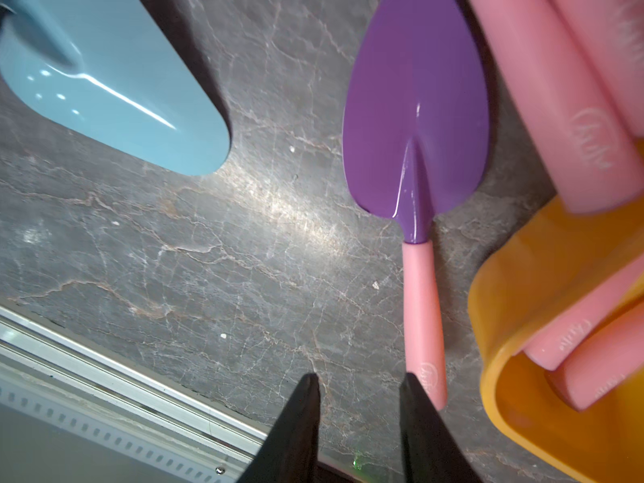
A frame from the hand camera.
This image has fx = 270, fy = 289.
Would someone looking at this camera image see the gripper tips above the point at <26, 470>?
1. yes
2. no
1. yes
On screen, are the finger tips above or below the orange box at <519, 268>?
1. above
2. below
2. below
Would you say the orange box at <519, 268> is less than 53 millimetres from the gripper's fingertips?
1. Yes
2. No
2. No
